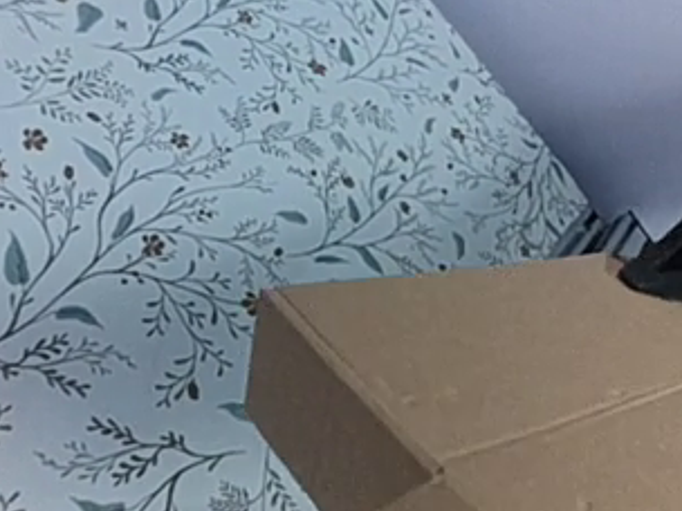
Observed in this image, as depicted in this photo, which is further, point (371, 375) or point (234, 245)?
point (234, 245)

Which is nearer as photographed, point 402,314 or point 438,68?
point 402,314

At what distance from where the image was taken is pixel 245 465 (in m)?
0.41

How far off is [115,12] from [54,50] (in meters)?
0.07

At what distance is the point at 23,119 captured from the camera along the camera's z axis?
432 millimetres

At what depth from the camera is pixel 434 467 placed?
17.9 centimetres

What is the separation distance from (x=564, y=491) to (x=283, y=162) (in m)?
0.41

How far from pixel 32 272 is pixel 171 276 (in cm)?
8.6

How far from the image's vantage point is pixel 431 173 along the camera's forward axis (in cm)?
66.3

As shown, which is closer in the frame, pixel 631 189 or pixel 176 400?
pixel 176 400

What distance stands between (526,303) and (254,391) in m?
0.10

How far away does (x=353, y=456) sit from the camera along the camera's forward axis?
204 mm

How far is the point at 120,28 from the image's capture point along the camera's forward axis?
51.6 centimetres

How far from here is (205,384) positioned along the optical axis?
0.43 metres

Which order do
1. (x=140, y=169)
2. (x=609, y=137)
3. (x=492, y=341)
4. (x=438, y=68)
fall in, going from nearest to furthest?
(x=492, y=341), (x=140, y=169), (x=438, y=68), (x=609, y=137)

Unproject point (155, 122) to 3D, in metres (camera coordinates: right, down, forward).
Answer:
(-0.125, -0.088, 0.498)

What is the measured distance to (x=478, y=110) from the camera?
767mm

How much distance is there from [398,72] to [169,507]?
1.551 feet

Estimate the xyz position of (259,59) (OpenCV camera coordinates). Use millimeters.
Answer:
(-67, -156, 595)

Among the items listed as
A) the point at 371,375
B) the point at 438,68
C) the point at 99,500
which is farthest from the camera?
the point at 438,68

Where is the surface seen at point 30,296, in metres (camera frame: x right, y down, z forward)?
(-0.165, 0.024, 0.384)

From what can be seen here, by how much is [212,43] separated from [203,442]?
1.022 feet

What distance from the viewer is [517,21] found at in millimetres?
840
